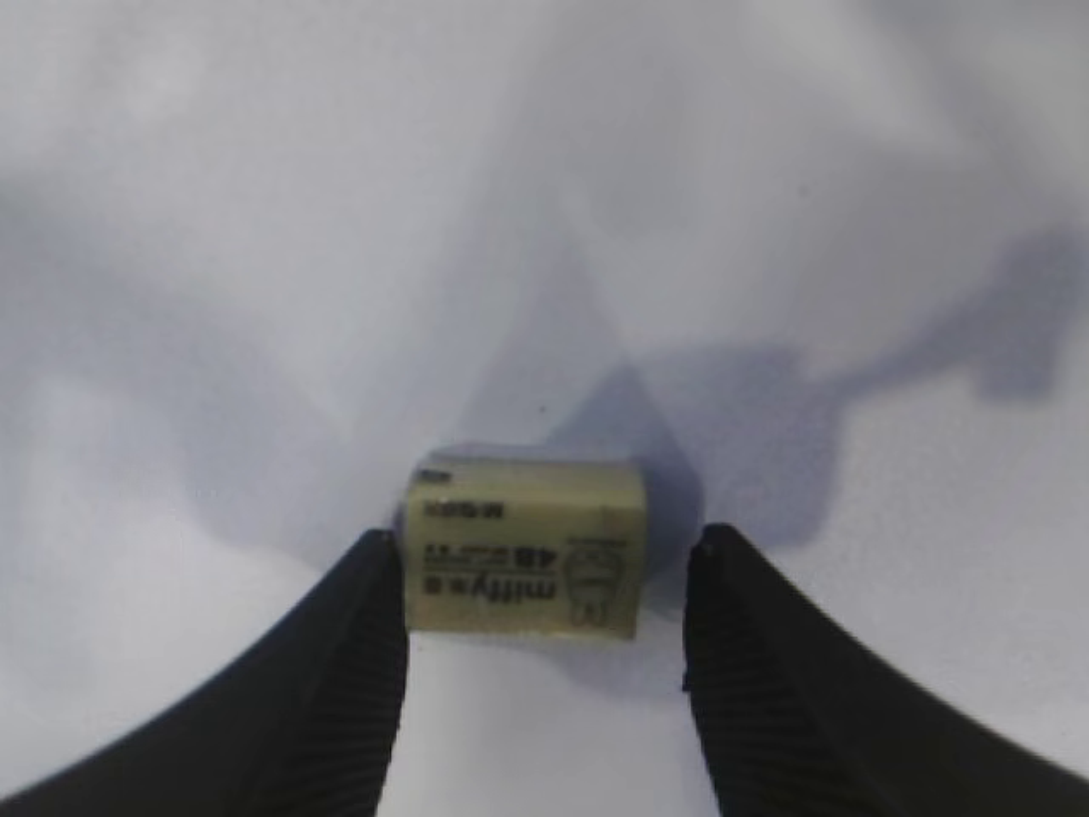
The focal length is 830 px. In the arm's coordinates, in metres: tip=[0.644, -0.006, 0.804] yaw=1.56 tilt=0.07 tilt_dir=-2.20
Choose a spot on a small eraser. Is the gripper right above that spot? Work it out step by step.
Small eraser: at (524, 571)
Where the gripper would land: (540, 552)
Offset right in the image ≈ -0.001 m
Offset up in the image ≈ 0.003 m
Image right, in the arm's axes = (cos(yaw), sin(yaw)) = (cos(1.56), sin(1.56)) = (0.011, 1.000)
Image up, in the arm's axes = (-sin(yaw), cos(yaw)) = (-1.000, 0.011)
Move = offset right × image right + offset up × image up = -0.001 × (0.011, 1.000) + 0.003 × (-1.000, 0.011) = (-0.003, -0.001) m
New position = tip + move = (0.644, -0.006) + (-0.003, -0.001) = (0.641, -0.007) m
Distance to move = √((-0.003)² + (-0.001)²) = 0.003 m
Lined up (within 0.02 m)? 0.003 < 0.02, so yes
